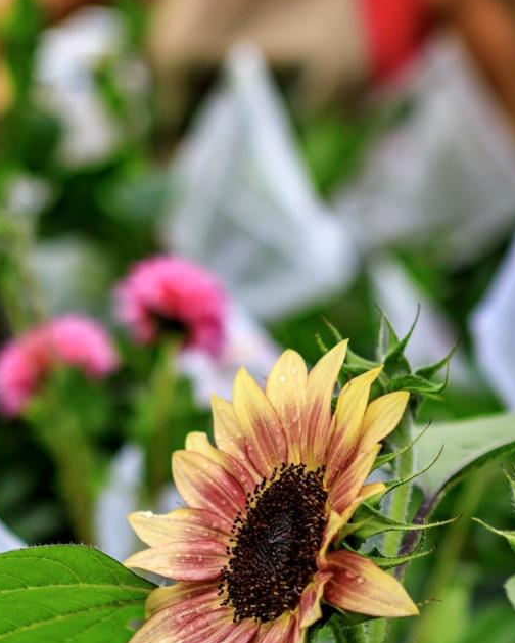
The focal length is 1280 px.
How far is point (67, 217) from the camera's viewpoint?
0.84 metres

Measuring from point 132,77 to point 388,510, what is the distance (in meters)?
0.85

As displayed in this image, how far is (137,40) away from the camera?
1075mm

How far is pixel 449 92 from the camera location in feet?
3.55

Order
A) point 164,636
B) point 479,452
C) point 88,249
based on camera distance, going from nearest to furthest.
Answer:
point 164,636, point 479,452, point 88,249

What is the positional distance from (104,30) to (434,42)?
463mm

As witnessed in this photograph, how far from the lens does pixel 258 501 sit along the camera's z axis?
27 centimetres

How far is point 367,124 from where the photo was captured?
112cm

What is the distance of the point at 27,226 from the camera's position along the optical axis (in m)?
0.67

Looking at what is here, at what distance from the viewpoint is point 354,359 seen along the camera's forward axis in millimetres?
288

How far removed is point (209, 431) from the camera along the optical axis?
0.56m

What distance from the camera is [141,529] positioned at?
0.94 ft

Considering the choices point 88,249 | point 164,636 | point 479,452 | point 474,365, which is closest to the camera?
point 164,636

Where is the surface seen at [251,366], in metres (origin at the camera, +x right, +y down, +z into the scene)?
(0.00, 0.02, 0.63)

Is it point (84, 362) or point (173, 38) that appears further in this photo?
point (173, 38)

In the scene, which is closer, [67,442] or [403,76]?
[67,442]

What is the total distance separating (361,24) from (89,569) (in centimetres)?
97

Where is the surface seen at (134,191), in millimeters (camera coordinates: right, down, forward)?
(-81, -85, 837)

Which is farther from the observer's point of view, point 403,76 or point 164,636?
point 403,76

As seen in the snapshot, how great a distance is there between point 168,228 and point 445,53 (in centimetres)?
34

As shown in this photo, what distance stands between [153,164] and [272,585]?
0.87 m

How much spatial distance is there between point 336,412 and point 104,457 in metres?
0.48

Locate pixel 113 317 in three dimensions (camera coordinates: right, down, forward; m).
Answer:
(-0.10, 0.00, 0.87)
